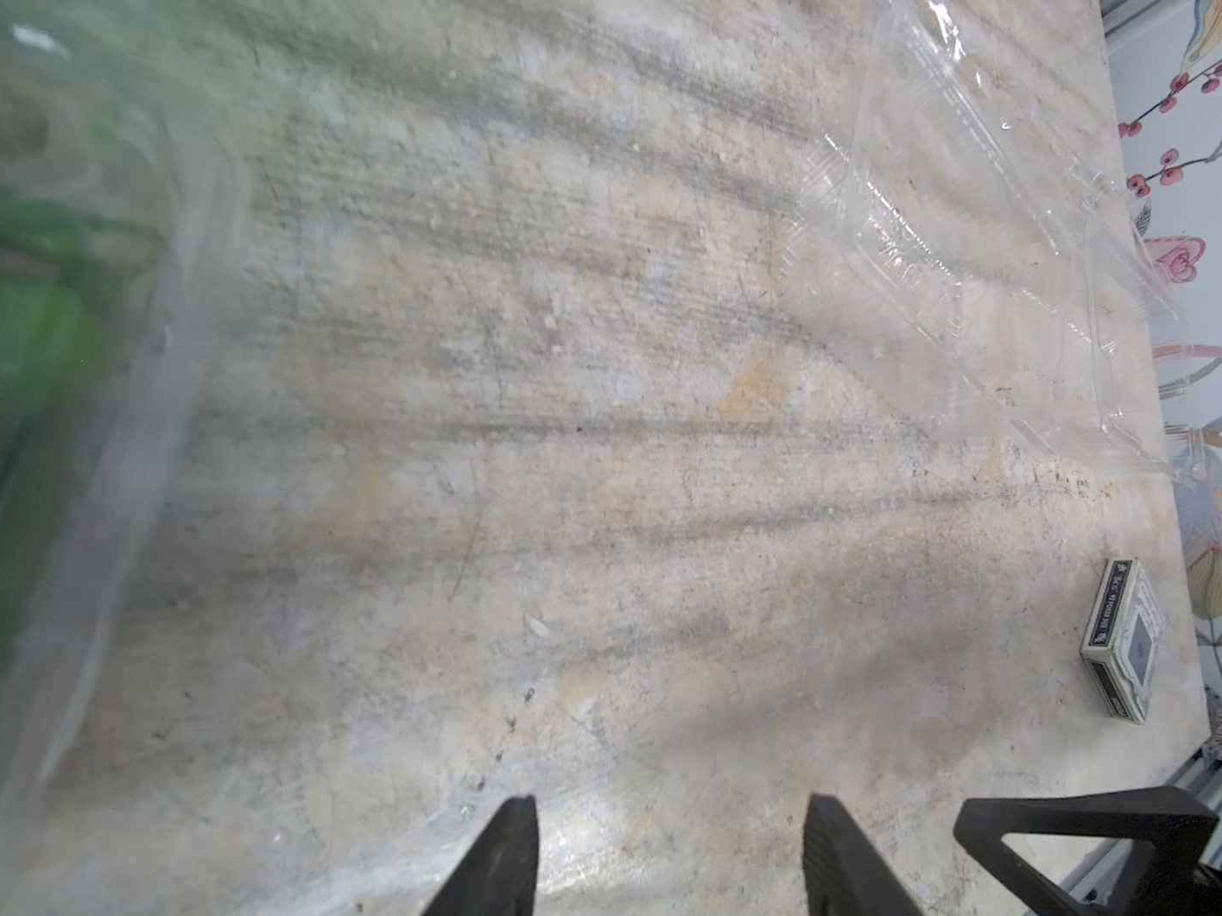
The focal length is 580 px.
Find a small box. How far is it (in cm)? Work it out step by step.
Position in the image: (1128, 623)
Endpoints: (1108, 710), (1137, 560)
Size in pixels = √((1137 - 1108)² + (710 - 560)²) = 153 px
Physical size ≈ 10.4 cm
Depth = focal length × physical size / size in pixels = 580 × 10.4 / 153 = 39.4 cm
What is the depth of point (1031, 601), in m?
0.370
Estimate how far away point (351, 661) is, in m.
0.155
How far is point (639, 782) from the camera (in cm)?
20.0
